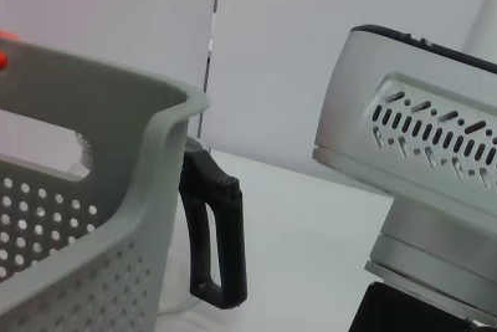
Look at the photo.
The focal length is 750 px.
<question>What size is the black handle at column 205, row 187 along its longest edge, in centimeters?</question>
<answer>Best guess, 11.1cm.</answer>
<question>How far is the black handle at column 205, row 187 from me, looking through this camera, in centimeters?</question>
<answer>About 50.1cm.</answer>
